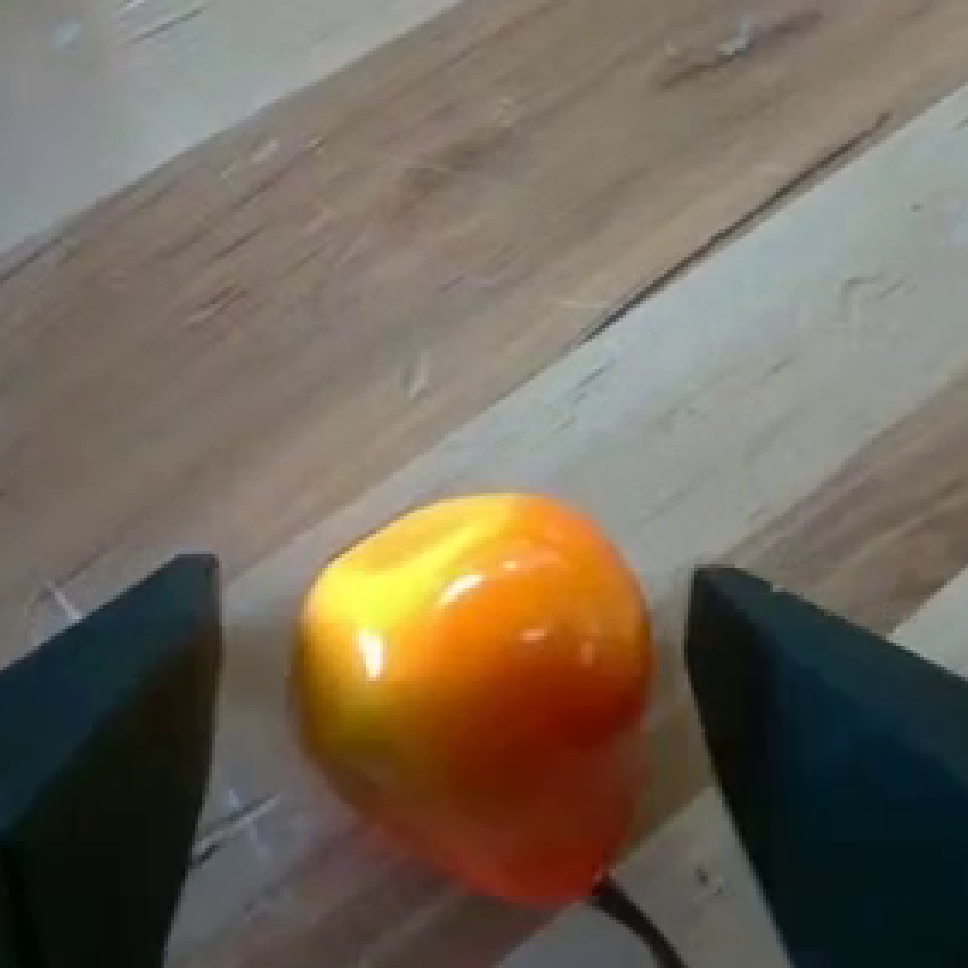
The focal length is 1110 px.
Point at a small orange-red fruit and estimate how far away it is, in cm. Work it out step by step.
Location: (480, 682)
Edges: (444, 871), (498, 495)
Size in pixels = sqrt((498 - 444)^2 + (871 - 495)^2) = 380 px
True size: about 3.4 cm
Depth = focal length * true size / size in pixels = 1110 * 3.4 / 380 = 9.9 cm
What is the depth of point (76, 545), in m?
0.11
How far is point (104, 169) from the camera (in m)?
0.12
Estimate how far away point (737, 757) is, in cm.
9.1
